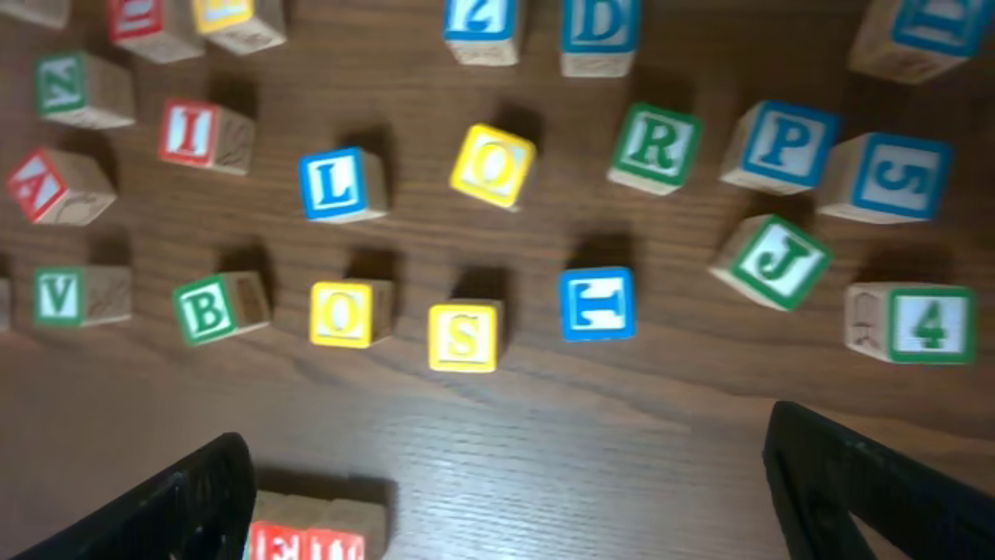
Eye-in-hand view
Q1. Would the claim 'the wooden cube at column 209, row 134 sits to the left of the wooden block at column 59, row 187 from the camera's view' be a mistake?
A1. Yes.

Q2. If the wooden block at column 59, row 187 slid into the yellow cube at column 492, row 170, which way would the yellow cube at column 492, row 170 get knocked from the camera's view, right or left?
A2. Right.

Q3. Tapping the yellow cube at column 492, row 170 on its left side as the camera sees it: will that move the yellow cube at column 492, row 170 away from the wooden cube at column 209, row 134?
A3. Yes.

